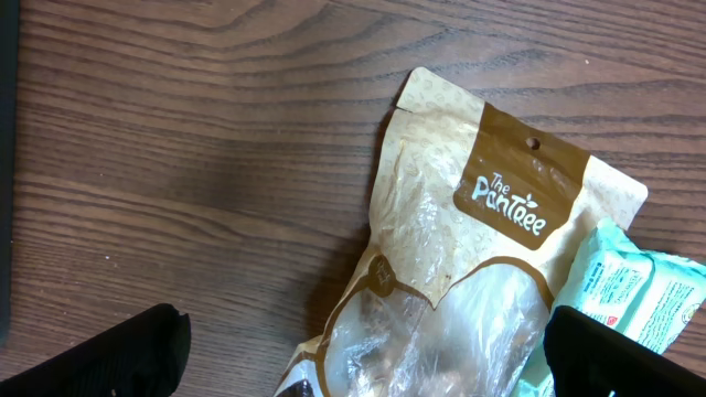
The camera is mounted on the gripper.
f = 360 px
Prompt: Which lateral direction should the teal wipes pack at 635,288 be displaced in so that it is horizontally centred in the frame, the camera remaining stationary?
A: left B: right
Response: A

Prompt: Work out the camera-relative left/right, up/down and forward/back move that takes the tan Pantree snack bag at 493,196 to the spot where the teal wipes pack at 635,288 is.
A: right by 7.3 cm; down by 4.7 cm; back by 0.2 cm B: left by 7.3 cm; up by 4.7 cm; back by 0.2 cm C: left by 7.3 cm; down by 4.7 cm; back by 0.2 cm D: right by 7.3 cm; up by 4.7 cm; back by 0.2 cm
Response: A

